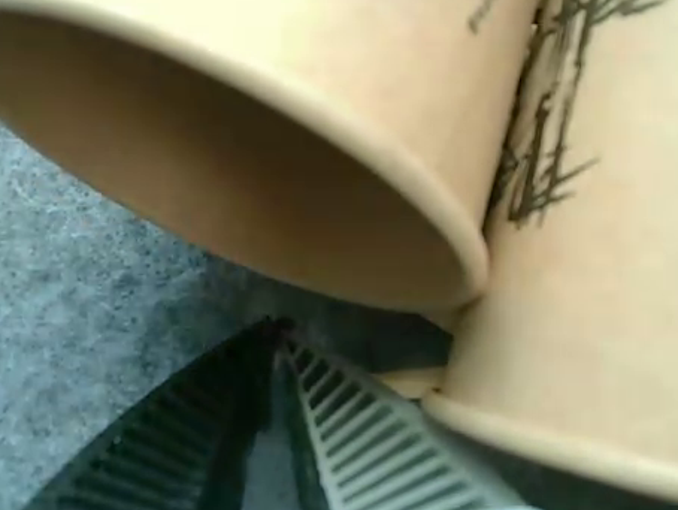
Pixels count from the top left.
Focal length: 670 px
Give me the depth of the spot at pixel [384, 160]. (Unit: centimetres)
~6.2 centimetres
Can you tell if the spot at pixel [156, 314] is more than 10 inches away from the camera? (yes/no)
no
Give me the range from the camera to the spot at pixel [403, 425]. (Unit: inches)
~3.8 inches
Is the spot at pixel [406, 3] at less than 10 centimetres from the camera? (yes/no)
yes
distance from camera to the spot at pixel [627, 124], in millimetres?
~72 millimetres
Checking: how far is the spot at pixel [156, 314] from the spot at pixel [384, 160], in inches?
~3.3 inches
